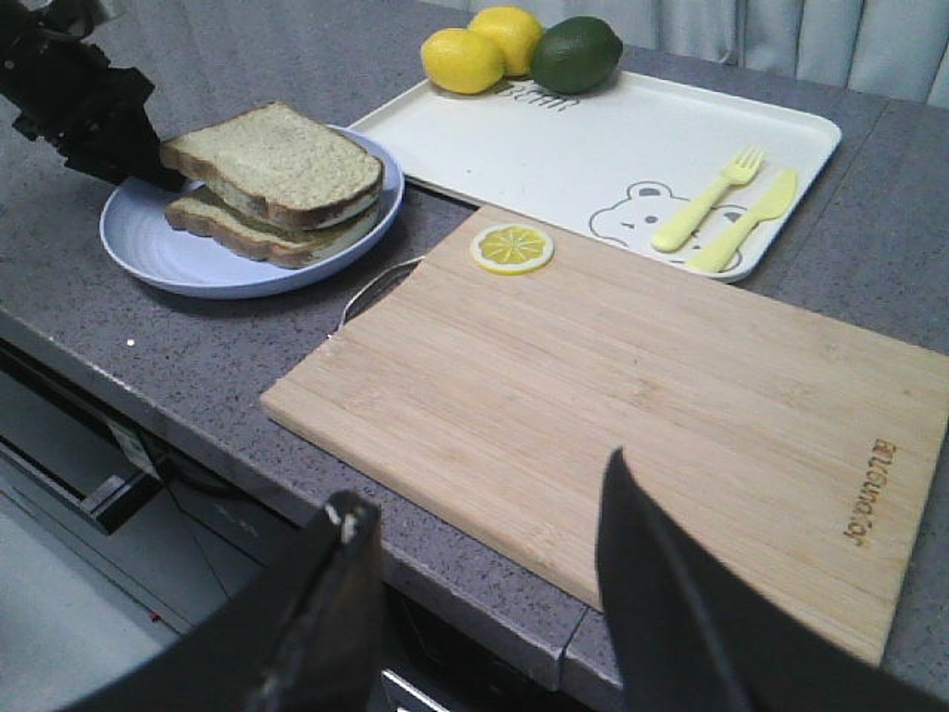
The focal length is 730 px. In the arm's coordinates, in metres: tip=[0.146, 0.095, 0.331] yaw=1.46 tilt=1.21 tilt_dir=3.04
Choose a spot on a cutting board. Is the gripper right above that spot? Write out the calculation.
Cutting board: at (782, 426)
Going straight down, the gripper lands: below the picture
Gap right in the picture ≈ 0.152 m
Gap up in the picture ≈ 0.197 m
Picture right, in the arm's axes = (cos(yaw), sin(yaw)) = (cos(1.46), sin(1.46)) = (0.111, 0.994)
Picture up, in the arm's axes = (-sin(yaw), cos(yaw)) = (-0.994, 0.111)
Move = gap right · picture right + gap up · picture up = 0.152 · (0.111, 0.994) + 0.197 · (-0.994, 0.111) = (-0.179, 0.173) m
Goal = tip + move = (0.146, 0.095) + (-0.179, 0.173) = (-0.033, 0.268) m
Distance to move = √((-0.179)² + 0.173²) = 0.249 m
Lined up (within 0.02 m)? 0.249 ≥ 0.02, so no
